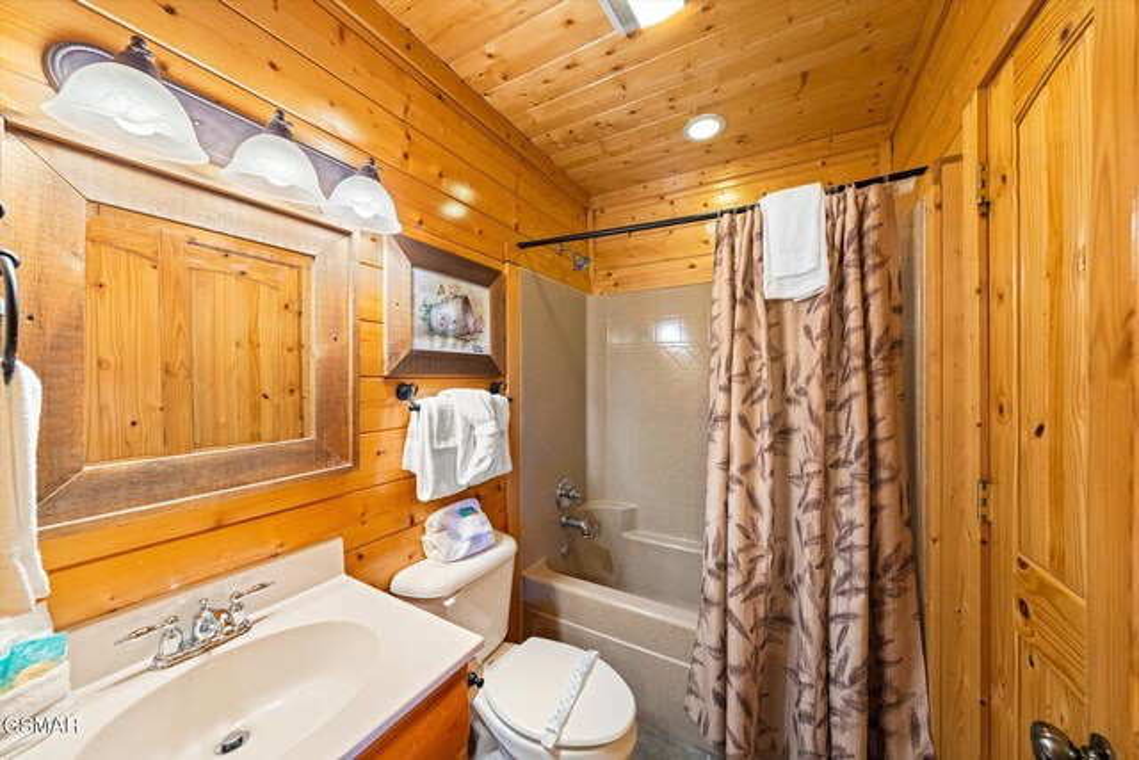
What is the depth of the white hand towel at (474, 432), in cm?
137.9
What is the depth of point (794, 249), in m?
1.274
